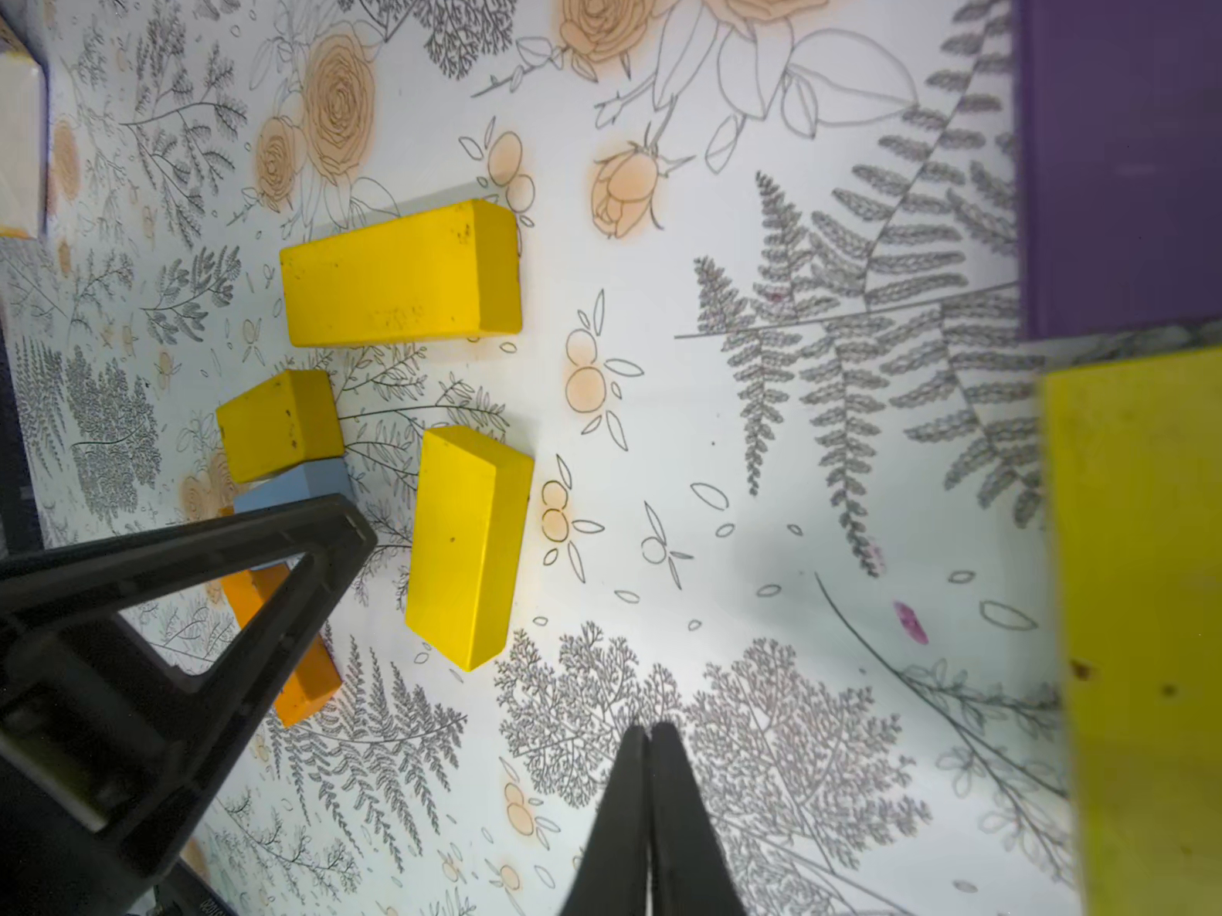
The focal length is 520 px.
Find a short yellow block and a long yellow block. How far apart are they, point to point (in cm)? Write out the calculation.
Short yellow block: pixel (473, 473), depth ≈ 13.8 cm
Long yellow block: pixel (415, 276), depth ≈ 13.8 cm
Gap across the image ≈ 5.1 cm
Depth gap = 13.8 - 13.8 = 0.0 cm
Total distance = √(gap across the image² + depth gap²) = √(5.1² + 0.0²) = 5.1 cm
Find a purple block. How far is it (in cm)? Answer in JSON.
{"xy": [1172, 110], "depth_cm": 6.6}
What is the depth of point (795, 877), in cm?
12.2
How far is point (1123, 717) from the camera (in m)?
0.076
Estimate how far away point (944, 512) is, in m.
0.097
